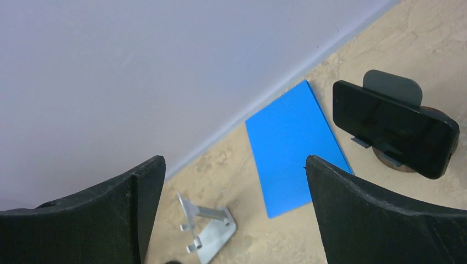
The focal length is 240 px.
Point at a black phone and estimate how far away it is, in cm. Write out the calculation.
Location: (394, 127)
Edges: (332, 94), (451, 153)
Apparent span = √((451 - 332)² + (153 - 94)²) = 133 px
Real span ≈ 14.4 cm
Distance from the camera = focal length × real span / apparent span = 240 × 14.4 / 133 = 26.0 cm
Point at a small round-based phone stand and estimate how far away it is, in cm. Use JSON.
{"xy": [392, 88], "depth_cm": 24.4}
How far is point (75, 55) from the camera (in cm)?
42.7
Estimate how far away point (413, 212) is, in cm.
6.1
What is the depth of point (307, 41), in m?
0.487
